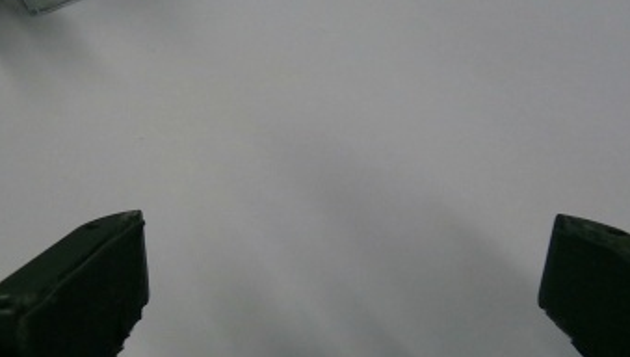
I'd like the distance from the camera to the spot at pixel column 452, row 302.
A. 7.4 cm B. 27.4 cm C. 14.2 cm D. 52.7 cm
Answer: C. 14.2 cm
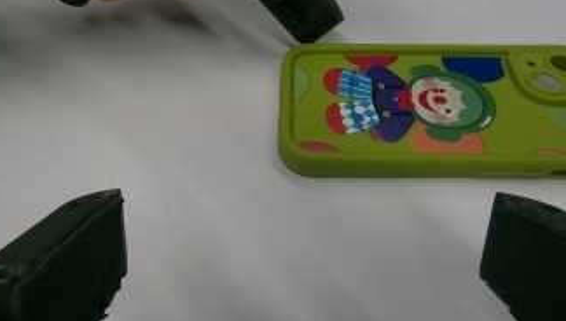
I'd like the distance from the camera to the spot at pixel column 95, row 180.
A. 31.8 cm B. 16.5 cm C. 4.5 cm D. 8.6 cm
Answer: B. 16.5 cm
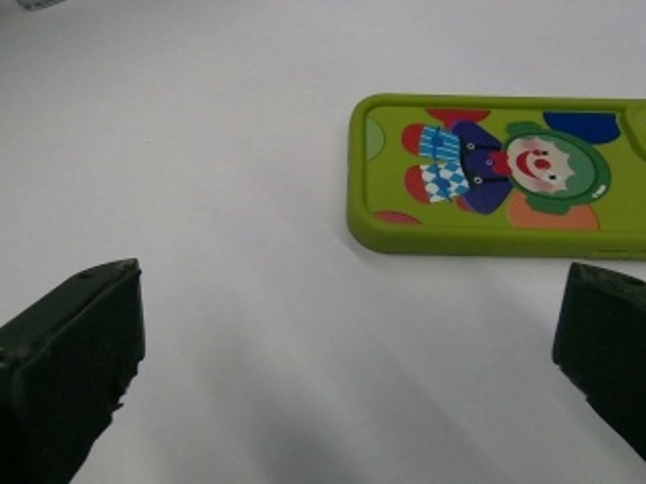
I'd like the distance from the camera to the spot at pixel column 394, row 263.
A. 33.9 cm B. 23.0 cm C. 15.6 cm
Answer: C. 15.6 cm
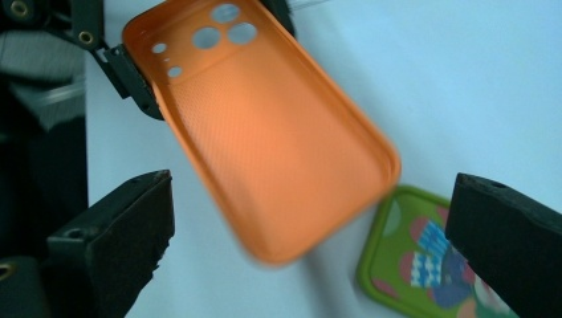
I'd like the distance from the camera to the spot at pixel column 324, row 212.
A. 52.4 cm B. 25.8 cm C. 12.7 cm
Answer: C. 12.7 cm
